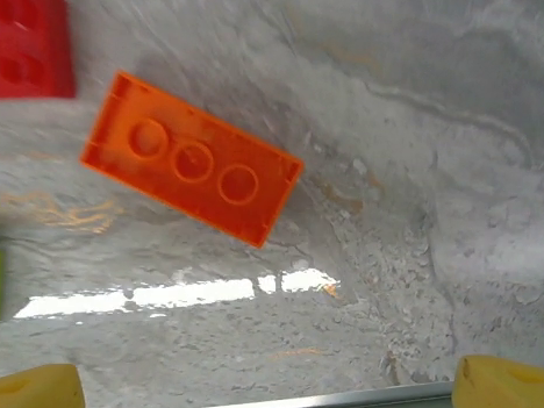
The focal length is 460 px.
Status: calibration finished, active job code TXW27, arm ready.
Q: Which direction and how far sideways to align the fingertips with the orange oblong brick @ (192, 159) in centimetres?
A: 2.3 cm to the left to line up with the orange oblong brick @ (192, 159).
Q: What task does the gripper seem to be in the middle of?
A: It seems to be picking up or sorting toy building bricks.
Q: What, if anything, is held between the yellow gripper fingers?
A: Nothing is held between the gripper fingers.
Q: For the orange oblong brick @ (192, 159), give the up-or-down offset from the gripper's boresight in the wrist image. Measure in centimetres.
A: Just 2.5 cm up.
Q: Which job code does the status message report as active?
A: The active job code is TXW27.
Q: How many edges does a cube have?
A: Twelve edges
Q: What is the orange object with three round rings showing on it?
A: It is a toy building brick lying upside down.
Q: Tell me the along-axis distance from the gripper's tips to the orange oblong brick @ (192, 159). Measure in centimetres.
A: About 6.8 cm along the axis.
